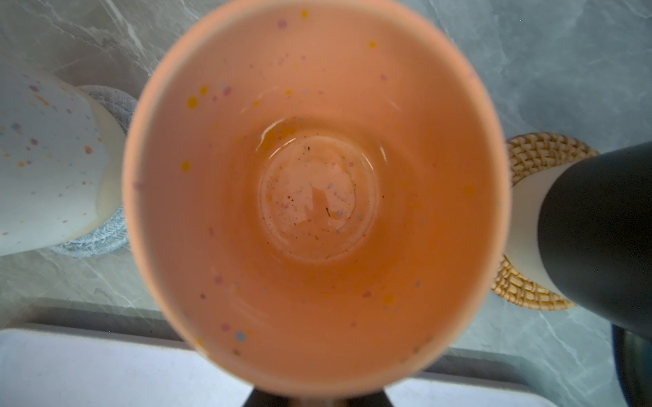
> You're trying to reach the grey spiral coaster located at (109, 236). Move left or right? Reply in plain English.
To grasp the grey spiral coaster located at (109, 236), the jaws have to slide left.
> You're trying to reach the rattan coaster located at (537, 151). Move left or right? Reply in plain English.
To grasp the rattan coaster located at (537, 151), the jaws have to slide right.
> For pointing straight at the rattan coaster located at (537, 151), is the needed shift up or down in the camera frame? Reply in plain English.
To point straight at the rattan coaster located at (537, 151), the robot's hand shifts in its camera picture up.
> Along the tool's pointing axis, how far past the tip is the grey spiral coaster located at (109, 236)? Reply in plain English.
Along where the gripper points, the separation between its tips and the grey spiral coaster located at (109, 236) is 64 millimetres.
